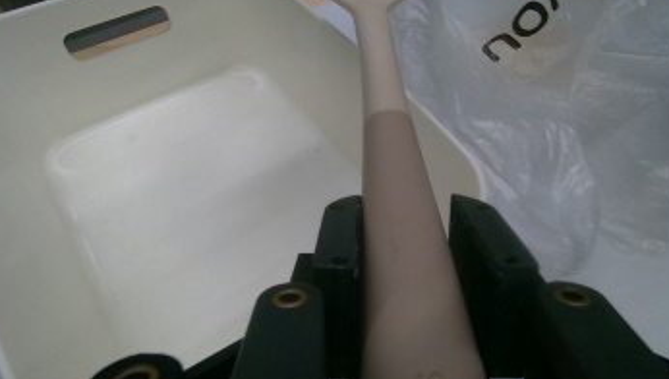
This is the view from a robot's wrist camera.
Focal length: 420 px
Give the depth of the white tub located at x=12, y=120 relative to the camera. around 29.1 cm
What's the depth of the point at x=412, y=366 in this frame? around 6.0 cm
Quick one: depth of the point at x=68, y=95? around 31.4 cm
